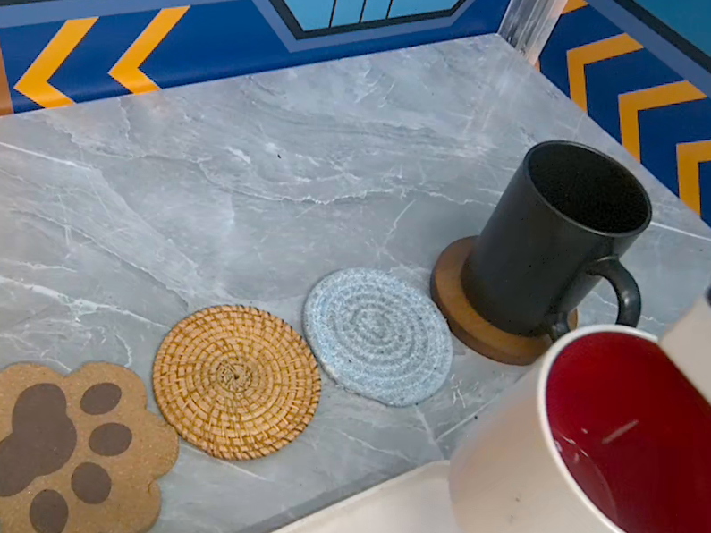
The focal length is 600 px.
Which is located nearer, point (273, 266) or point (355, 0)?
point (273, 266)

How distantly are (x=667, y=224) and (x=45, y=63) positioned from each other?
0.57 meters

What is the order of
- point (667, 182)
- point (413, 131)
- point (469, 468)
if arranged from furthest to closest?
point (667, 182) → point (413, 131) → point (469, 468)

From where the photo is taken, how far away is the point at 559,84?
0.80 meters

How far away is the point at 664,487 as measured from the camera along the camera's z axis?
0.26 metres

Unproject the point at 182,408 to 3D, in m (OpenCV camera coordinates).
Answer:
(-0.107, 0.081, 0.347)

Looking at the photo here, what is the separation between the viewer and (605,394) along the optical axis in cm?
26.9

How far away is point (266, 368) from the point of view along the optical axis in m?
0.38

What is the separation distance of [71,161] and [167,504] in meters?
0.28

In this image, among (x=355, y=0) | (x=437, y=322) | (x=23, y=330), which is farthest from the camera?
(x=355, y=0)

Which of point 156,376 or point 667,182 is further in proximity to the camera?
point 667,182

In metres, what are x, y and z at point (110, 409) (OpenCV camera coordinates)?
(-0.147, 0.079, 0.332)

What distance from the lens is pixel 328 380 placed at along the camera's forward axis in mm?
396

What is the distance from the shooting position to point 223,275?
428 mm

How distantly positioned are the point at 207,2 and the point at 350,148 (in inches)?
6.96

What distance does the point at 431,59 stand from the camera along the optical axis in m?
0.69

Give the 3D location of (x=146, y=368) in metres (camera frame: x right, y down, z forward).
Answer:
(-0.135, 0.061, 0.363)

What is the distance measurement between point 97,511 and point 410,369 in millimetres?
217

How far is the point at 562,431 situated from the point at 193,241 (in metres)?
0.28

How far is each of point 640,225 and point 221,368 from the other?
26.9cm

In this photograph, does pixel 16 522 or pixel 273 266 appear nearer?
pixel 16 522

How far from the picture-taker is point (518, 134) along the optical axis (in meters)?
0.64

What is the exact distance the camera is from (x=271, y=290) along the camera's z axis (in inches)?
17.02
